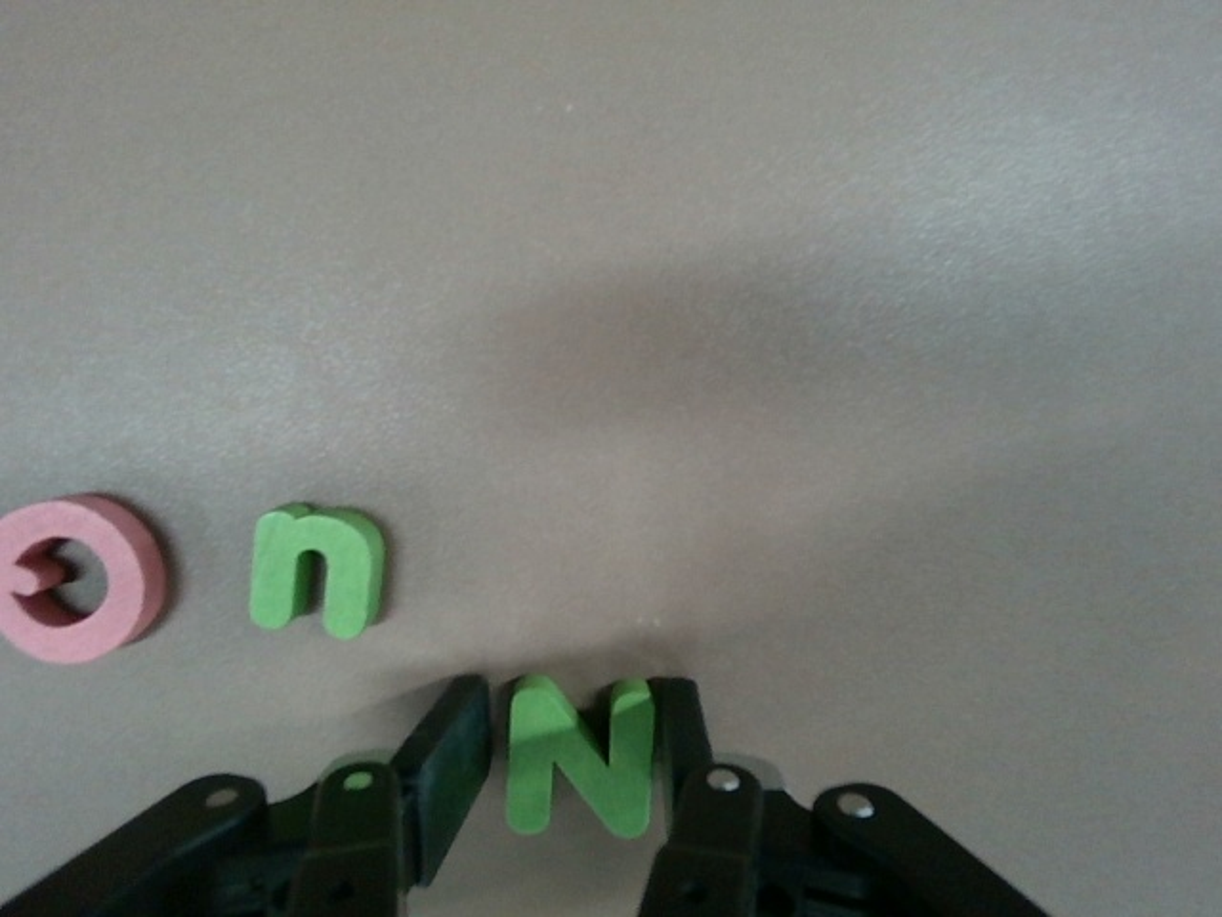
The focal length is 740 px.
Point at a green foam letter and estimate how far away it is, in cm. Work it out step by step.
Position in the image: (548, 734)
Edges: (508, 754), (651, 759)
Size in the image = √((651 - 508)² + (759 - 754)²) = 143 px
True size ≈ 2.9 cm
Depth = focal length × true size / size in the image = 740 × 2.9 / 143 = 15.0 cm
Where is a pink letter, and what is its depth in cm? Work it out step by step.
Position in the image: (35, 621)
Edges: (83, 495), (83, 661)
Size in the image = 661 - 495 = 166 px
True size ≈ 3.3 cm
Depth = focal length × true size / size in the image = 740 × 3.3 / 166 = 14.7 cm
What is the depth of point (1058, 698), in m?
0.16
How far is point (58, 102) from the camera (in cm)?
13.9
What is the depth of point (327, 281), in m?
0.14
